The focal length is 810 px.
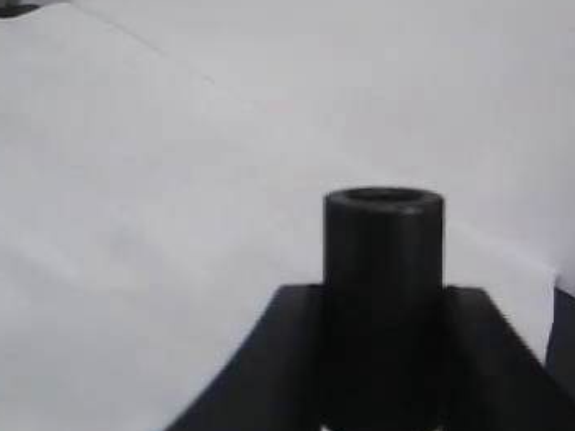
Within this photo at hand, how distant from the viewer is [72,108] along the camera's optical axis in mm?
668

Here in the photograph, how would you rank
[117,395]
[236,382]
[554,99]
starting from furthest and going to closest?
[554,99]
[117,395]
[236,382]

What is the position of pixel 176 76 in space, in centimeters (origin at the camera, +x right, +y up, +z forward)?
(-10.6, 13.3, 77.4)

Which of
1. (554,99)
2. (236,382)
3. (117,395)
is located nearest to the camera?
(236,382)

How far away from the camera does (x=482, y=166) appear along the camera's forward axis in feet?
2.37

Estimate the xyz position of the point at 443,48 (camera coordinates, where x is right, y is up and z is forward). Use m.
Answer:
(0.138, 0.148, 0.699)

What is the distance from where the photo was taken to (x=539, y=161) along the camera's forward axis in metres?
0.70

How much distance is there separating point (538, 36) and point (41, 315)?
0.44 m

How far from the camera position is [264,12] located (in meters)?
0.75

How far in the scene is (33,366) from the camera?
46.0 centimetres

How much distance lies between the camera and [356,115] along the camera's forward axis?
2.466 ft

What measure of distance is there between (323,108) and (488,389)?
0.68m

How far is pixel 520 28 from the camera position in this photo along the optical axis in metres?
0.67

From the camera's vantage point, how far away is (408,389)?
0.11 meters

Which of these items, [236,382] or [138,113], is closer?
[236,382]

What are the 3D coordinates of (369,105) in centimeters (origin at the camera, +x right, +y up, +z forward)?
(7.6, 10.2, 74.3)

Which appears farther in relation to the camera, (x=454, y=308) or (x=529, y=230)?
(x=529, y=230)

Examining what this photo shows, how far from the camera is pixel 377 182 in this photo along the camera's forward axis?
0.75 metres

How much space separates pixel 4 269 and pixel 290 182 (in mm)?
257

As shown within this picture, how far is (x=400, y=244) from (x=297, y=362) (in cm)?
2.3

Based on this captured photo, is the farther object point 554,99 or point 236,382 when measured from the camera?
point 554,99

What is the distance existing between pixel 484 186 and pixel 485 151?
3.3 centimetres
